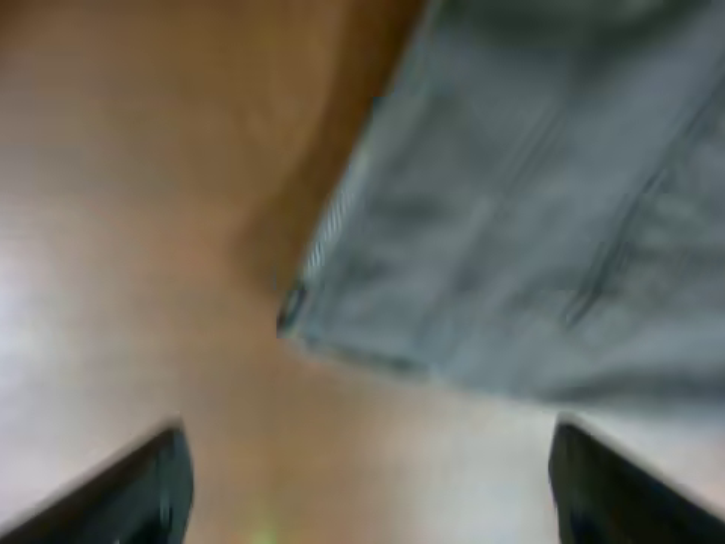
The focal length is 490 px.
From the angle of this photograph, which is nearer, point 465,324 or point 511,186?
point 511,186

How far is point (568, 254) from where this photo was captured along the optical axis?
0.176 meters

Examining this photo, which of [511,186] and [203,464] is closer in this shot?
[511,186]

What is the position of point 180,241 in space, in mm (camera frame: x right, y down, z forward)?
(-56, -9, 152)

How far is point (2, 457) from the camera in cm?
18.7

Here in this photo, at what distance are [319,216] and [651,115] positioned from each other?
0.110 m

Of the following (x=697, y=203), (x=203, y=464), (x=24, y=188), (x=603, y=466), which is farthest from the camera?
(x=203, y=464)

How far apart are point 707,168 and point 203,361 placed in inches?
7.48

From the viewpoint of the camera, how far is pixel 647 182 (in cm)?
16.5

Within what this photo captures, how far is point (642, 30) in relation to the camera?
0.453 feet

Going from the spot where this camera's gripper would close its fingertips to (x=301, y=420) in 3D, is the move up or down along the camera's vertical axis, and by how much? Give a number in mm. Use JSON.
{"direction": "down", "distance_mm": 27}

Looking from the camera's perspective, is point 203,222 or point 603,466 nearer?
point 603,466

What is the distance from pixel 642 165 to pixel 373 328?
0.355 feet

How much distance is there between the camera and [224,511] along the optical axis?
8.79 inches

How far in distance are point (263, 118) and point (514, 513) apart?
23.9 centimetres

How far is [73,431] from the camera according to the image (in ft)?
0.609

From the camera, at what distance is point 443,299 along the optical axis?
0.586ft

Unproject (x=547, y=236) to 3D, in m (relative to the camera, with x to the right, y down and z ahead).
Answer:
(0.065, -0.012, 0.171)

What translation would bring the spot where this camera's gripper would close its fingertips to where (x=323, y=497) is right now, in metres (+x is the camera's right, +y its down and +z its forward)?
(-0.019, 0.072, 0.134)

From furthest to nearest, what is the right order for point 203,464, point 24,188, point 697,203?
point 203,464 > point 697,203 > point 24,188

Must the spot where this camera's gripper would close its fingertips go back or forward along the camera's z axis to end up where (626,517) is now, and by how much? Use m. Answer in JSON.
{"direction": "back", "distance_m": 0.028}

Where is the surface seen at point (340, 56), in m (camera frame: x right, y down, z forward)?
(-0.006, -0.058, 0.131)

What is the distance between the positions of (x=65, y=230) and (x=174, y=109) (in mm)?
50

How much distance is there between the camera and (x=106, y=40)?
12.2cm

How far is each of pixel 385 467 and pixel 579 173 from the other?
5.95 inches

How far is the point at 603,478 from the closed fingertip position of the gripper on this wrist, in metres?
0.042

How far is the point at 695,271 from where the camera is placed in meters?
0.189
